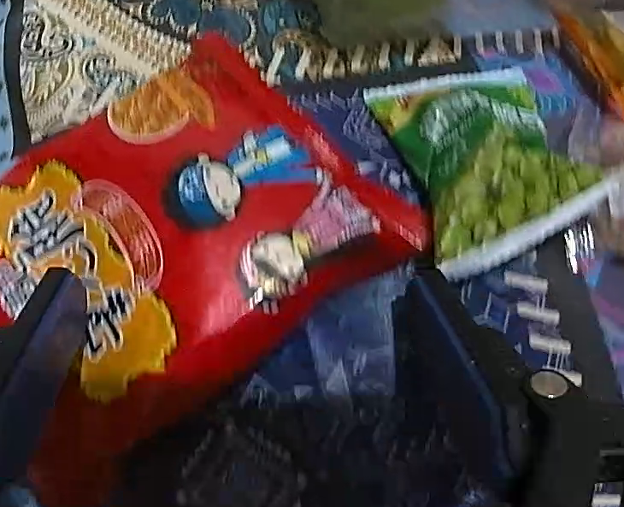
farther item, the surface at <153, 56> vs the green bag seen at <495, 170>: the surface at <153, 56>
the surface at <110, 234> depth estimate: 11.8 cm
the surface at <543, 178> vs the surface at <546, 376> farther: the surface at <543, 178>
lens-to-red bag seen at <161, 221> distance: 11.9 cm
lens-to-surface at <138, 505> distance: 12.0 cm
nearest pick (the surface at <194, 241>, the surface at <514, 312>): the surface at <194, 241>
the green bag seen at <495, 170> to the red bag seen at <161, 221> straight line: 8.5 cm
